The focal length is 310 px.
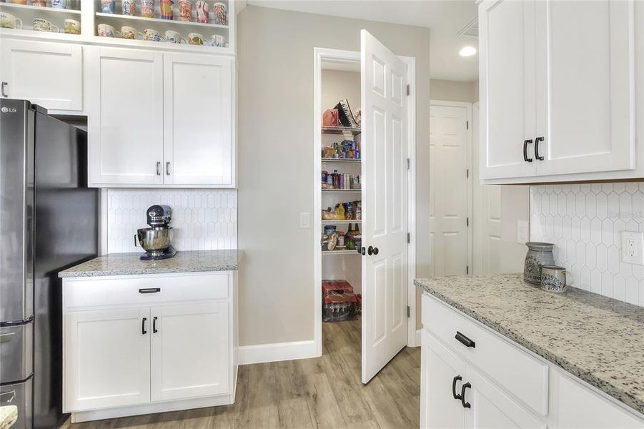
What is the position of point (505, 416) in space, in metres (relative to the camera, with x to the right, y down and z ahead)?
(0.56, 0.62, 0.96)

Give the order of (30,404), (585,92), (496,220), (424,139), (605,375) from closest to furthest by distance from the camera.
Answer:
(605,375)
(585,92)
(30,404)
(424,139)
(496,220)

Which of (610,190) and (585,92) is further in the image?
(610,190)

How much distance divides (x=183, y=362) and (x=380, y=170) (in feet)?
5.58

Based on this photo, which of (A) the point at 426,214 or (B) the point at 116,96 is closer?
(B) the point at 116,96

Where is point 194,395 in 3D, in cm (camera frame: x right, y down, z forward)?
(-73, 104, 180)

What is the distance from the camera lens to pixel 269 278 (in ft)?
7.97

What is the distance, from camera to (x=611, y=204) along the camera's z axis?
125 centimetres

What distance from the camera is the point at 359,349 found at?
2.65m

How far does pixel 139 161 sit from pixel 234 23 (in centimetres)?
111

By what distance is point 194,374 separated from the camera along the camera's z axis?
5.92ft

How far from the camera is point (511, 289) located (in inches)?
54.1

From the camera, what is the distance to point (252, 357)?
241 cm

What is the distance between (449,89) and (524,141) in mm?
2863

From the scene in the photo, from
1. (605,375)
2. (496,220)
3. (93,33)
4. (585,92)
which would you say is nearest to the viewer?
(605,375)

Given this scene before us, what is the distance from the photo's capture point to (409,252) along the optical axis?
2.62 metres

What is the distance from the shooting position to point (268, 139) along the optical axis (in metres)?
2.41

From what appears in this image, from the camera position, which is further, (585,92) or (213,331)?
(213,331)

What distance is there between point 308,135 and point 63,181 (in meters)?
1.59

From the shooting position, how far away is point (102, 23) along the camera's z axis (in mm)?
2098

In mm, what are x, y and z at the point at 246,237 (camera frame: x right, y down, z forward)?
(-575, 171, 2385)

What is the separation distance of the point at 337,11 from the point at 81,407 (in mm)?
3060

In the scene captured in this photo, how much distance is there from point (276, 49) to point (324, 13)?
0.48 metres
